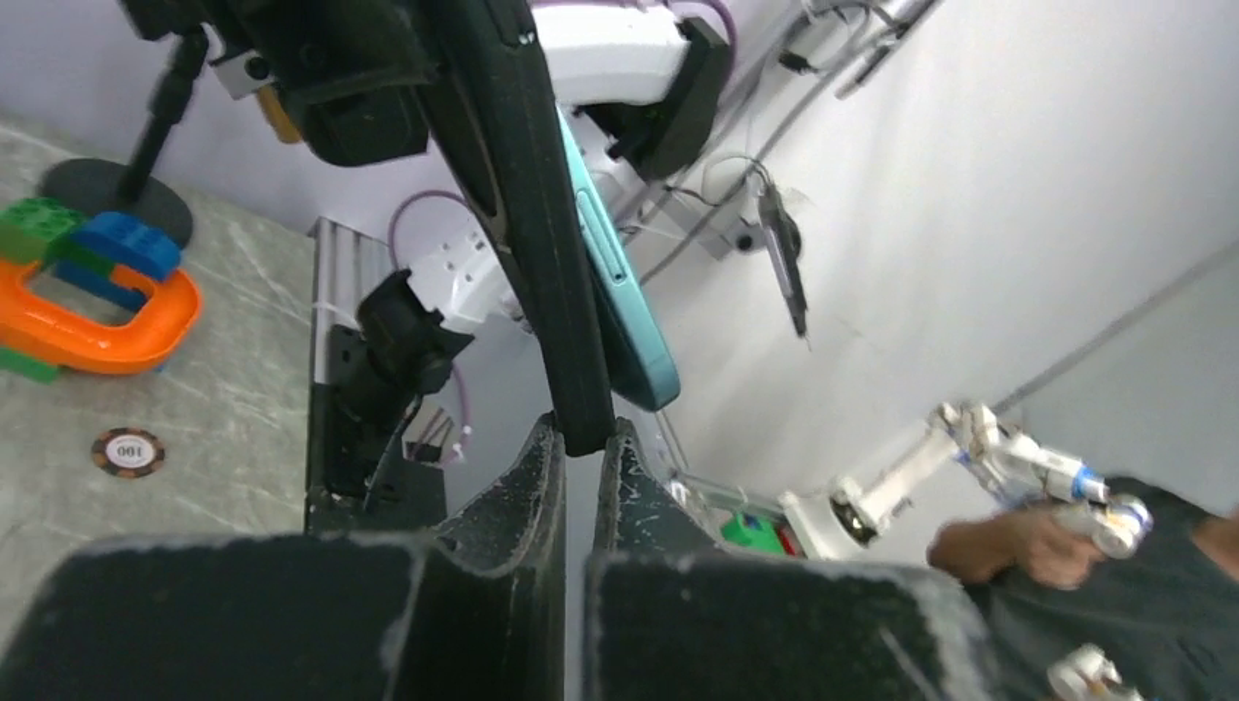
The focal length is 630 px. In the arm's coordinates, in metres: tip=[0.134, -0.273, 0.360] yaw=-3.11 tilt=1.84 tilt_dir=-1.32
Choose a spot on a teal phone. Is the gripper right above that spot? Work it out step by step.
Teal phone: pixel (643, 371)
Where the gripper would land: (592, 428)
Gap right in the picture: about 0.001 m
Gap up in the picture: about 0.003 m
Picture right, in the arm's axes = (cos(yaw), sin(yaw)) = (cos(-3.11), sin(-3.11)) = (-1.000, -0.032)
Picture up, in the arm's axes = (-sin(yaw), cos(yaw)) = (0.032, -1.000)
Move = gap right * picture right + gap up * picture up = 0.001 * (-1.000, -0.032) + 0.003 * (0.032, -1.000) = (-0.001, -0.003) m
Goal = tip + move = (0.134, -0.273) + (-0.001, -0.003) = (0.133, -0.276) m
Distance to move = sqrt((-0.001)^2 + (-0.003)^2) = 0.003 m
Lined up (within 0.02 m)? 0.003 < 0.02, so yes
